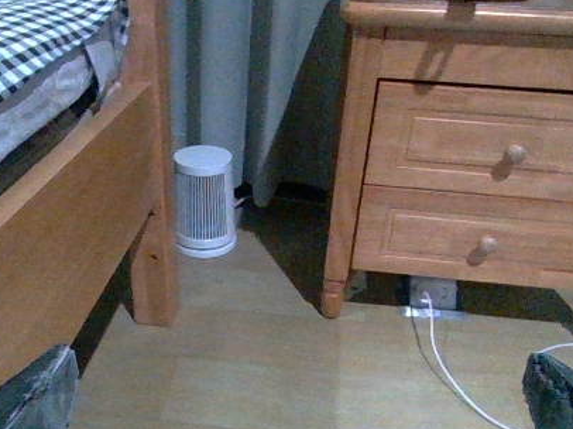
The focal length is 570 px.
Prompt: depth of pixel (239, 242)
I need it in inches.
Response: 44.7

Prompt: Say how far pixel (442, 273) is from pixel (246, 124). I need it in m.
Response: 0.466

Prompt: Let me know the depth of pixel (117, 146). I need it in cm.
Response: 57.9

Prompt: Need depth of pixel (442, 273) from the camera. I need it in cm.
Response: 86.3

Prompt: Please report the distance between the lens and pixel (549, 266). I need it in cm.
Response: 83.4

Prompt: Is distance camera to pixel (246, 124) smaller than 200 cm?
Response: Yes

